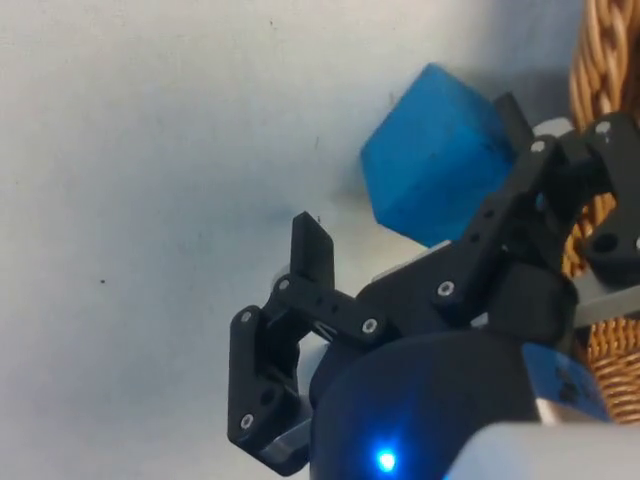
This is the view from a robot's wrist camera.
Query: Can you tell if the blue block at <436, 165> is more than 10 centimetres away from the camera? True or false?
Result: true
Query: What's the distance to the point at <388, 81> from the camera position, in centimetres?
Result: about 25.1 centimetres
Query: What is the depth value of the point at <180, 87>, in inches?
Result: about 9.7 inches
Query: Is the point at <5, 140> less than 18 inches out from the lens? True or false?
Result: true
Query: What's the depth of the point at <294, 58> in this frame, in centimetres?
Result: about 24.1 centimetres
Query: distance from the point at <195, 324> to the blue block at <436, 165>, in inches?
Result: about 7.0 inches
